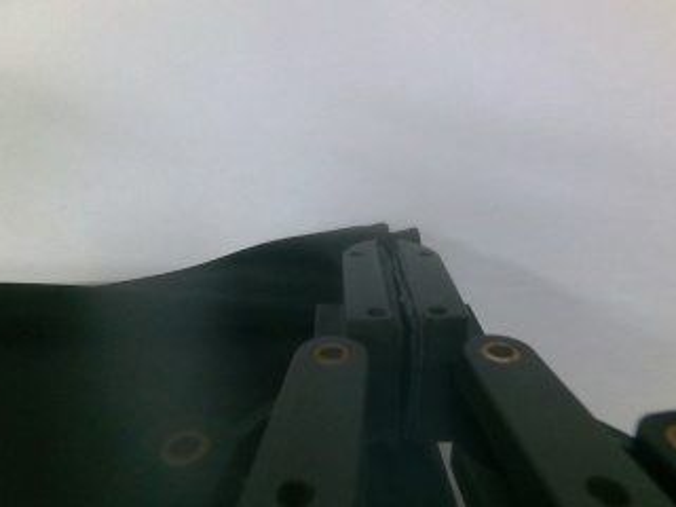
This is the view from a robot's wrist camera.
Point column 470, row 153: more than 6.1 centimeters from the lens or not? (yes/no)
Yes.
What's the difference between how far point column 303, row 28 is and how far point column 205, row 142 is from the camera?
2.6 centimeters.
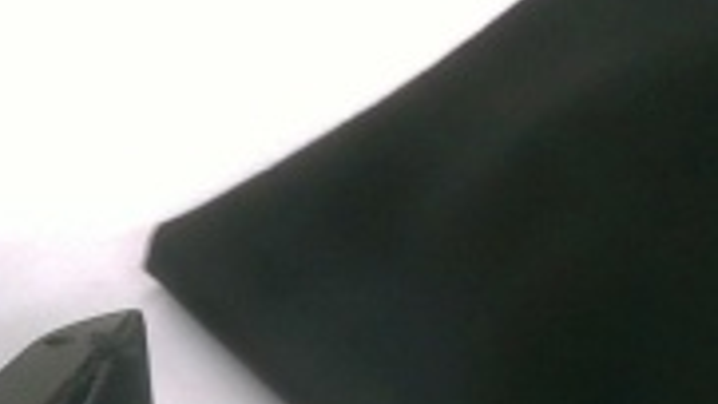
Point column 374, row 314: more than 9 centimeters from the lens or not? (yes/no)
Yes.
